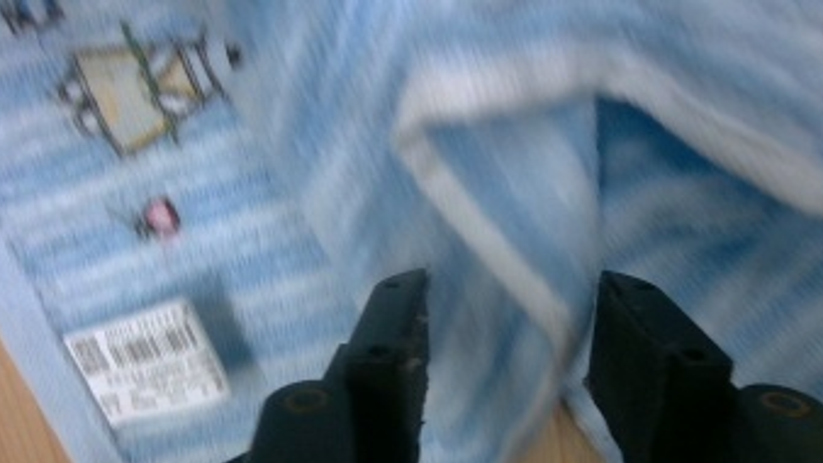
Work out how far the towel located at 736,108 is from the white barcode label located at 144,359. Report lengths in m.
0.151 m
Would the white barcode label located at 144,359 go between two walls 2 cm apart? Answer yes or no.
no
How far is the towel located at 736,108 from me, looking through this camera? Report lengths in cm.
9.8 cm
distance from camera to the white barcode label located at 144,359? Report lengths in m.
0.140 m
